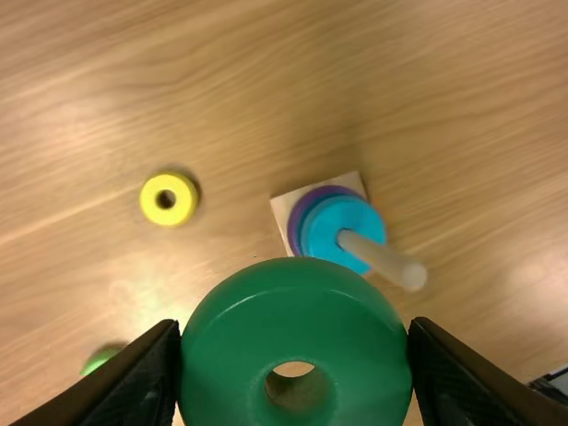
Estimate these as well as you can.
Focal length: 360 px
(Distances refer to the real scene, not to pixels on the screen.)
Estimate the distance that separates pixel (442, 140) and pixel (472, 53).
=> 0.090 m.
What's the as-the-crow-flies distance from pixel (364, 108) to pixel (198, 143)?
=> 0.158 m.
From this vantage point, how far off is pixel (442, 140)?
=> 0.351 m.
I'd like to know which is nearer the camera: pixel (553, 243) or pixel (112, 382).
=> Pixel (112, 382).
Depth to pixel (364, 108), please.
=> 0.340 m.
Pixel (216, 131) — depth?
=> 0.326 m.
